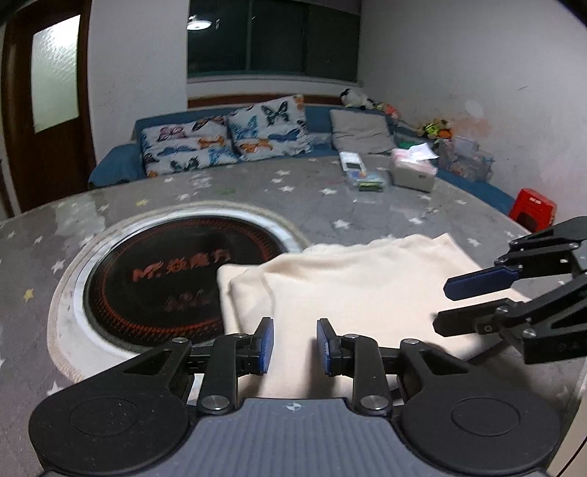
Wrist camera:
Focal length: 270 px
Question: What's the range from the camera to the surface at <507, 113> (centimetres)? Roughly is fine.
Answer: Approx. 138 cm

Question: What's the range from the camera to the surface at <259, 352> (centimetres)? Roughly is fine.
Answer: Approx. 10 cm

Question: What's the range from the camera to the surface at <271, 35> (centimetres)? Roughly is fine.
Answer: Approx. 215 cm

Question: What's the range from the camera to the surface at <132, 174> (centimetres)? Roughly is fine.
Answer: Approx. 121 cm

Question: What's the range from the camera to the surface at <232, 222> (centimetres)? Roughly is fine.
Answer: Approx. 36 cm

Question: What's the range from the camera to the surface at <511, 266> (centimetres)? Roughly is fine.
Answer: Approx. 15 cm

